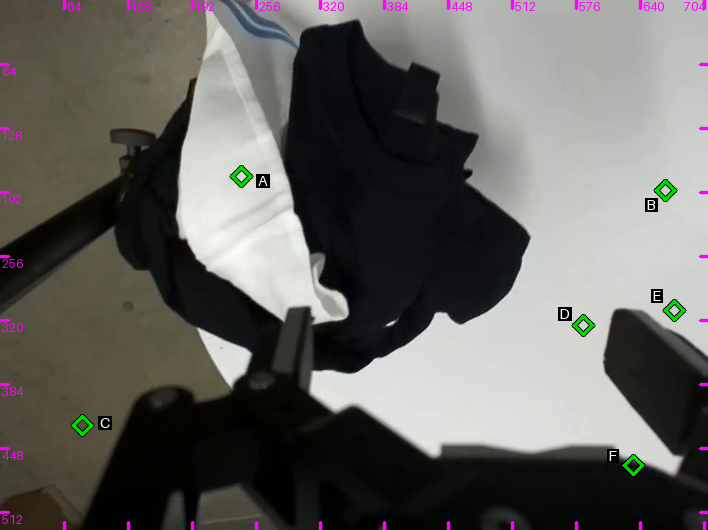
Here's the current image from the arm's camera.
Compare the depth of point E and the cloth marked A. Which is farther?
point E

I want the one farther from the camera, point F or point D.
point D

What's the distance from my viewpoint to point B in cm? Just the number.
58.8

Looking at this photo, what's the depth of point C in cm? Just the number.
179.7

